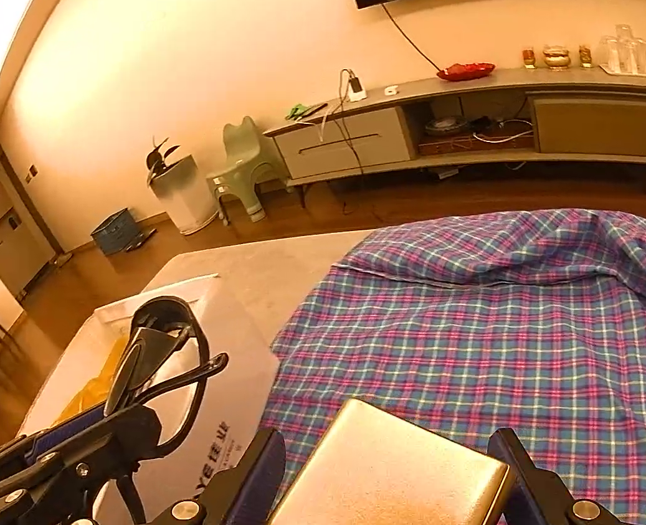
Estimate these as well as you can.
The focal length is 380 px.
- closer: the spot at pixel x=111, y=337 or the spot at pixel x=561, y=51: the spot at pixel x=111, y=337
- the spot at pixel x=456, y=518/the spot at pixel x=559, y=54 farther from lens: the spot at pixel x=559, y=54
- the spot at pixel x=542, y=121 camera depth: 1089 mm
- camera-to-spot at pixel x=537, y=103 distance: 1061 mm
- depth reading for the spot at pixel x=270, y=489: 91 mm
